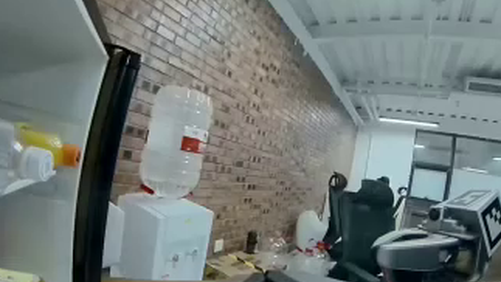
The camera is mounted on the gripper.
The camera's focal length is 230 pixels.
Q1. I need the width of the bottle at pixel x=182, y=110. Answer in cm.
A1. 23.2

Q2. Length of the bottle at pixel x=182, y=110 (longest side)? Answer in cm.
A2. 44.2

Q3. Camera-to-bottle at pixel x=182, y=110 range? Answer in cm.
A3. 89.6

